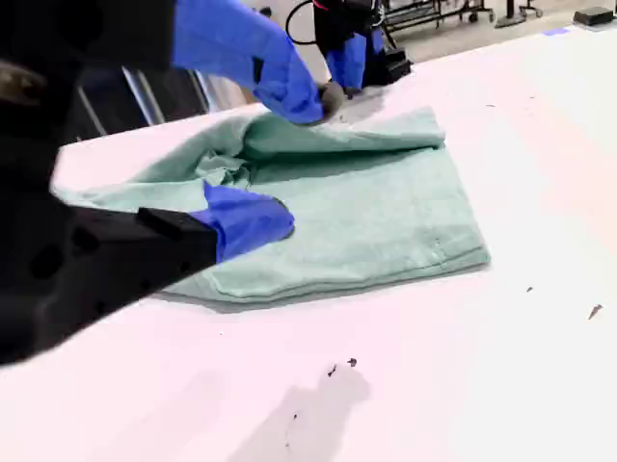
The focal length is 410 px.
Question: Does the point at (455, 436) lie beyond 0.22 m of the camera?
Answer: no

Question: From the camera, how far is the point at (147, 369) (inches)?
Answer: It's roughly 6.0 in from the lens.

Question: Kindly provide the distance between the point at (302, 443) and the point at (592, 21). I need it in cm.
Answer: The distance is about 56.9 cm.

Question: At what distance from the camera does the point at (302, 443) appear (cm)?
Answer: The point at (302, 443) sits about 11.1 cm away.

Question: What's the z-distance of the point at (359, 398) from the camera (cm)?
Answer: About 11.8 cm.

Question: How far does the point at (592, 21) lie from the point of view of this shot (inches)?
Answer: 18.8 in.

